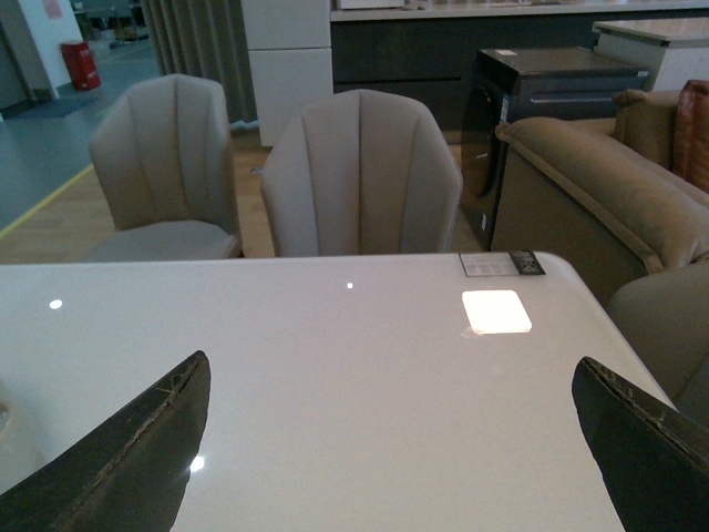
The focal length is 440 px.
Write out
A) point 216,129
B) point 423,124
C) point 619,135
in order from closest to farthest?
point 423,124 < point 216,129 < point 619,135

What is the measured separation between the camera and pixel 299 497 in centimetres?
43.0

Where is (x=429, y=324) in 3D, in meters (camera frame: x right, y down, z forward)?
(0.112, 0.079, 0.663)

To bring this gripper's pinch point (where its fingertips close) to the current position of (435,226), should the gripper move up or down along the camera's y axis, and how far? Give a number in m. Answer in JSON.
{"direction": "up", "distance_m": 0.132}

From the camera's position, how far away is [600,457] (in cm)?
9.0

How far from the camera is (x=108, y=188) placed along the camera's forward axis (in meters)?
1.461

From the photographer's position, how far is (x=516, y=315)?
2.227 ft

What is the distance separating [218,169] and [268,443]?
1.108m

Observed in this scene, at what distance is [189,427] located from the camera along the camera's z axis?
8.8cm

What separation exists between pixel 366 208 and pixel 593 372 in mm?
1055

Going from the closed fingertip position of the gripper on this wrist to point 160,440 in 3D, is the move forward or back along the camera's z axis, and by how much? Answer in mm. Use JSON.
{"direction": "back", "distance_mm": 23}

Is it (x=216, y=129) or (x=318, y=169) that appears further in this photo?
(x=216, y=129)

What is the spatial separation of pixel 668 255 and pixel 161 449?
1.173 metres

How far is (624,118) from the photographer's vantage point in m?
1.597

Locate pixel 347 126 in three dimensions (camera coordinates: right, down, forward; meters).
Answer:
(-0.018, -0.342, 1.044)

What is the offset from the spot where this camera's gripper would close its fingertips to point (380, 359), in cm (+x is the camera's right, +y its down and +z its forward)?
(2.7, 9.8, 50.3)

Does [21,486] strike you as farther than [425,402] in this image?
No

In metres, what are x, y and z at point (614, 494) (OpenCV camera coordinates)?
(0.051, 0.044, 0.086)

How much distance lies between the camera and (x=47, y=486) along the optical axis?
0.062 m

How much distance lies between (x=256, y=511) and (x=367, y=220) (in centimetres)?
82.5

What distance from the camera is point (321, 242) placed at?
45.93 inches

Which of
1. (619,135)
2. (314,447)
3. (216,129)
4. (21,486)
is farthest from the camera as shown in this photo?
(619,135)

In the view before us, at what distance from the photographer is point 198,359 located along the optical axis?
9.6 cm

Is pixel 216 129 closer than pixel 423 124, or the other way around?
pixel 423 124

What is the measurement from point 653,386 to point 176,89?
4.566 ft

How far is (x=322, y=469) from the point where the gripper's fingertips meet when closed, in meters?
0.404
